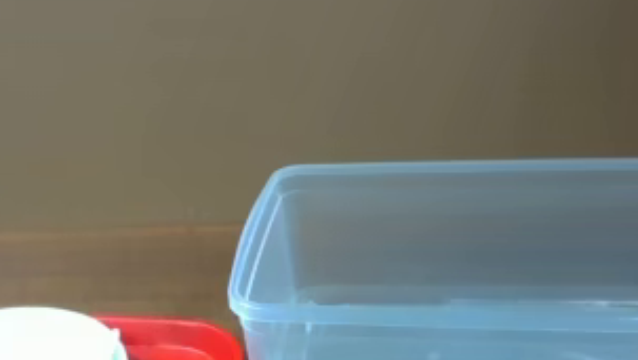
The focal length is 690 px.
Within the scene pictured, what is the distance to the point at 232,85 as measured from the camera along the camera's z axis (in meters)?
0.588

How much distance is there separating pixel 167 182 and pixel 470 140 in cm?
27.0

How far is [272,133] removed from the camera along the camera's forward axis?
1.982 feet

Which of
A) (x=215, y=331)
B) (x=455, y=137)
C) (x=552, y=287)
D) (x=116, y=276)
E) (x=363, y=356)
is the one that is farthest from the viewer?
(x=455, y=137)

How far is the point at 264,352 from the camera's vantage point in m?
0.301

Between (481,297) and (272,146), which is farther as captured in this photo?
(272,146)

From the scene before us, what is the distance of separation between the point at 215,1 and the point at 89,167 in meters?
0.190

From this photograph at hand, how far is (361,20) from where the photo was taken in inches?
22.45

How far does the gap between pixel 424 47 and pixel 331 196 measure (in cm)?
19.5

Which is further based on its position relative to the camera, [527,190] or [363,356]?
[527,190]

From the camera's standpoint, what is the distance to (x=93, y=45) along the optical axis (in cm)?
57.5

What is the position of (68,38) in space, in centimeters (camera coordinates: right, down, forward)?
(-21.4, -12.0, 57.3)

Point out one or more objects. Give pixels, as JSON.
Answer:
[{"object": "clear tub", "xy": [565, 308]}]

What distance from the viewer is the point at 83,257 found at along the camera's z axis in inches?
22.41

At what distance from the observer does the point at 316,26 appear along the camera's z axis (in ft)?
1.877

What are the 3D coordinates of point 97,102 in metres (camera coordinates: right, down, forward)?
(-0.195, -0.069, 0.592)

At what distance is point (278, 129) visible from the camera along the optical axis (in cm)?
60.2

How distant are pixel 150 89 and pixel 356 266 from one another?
25.0 cm
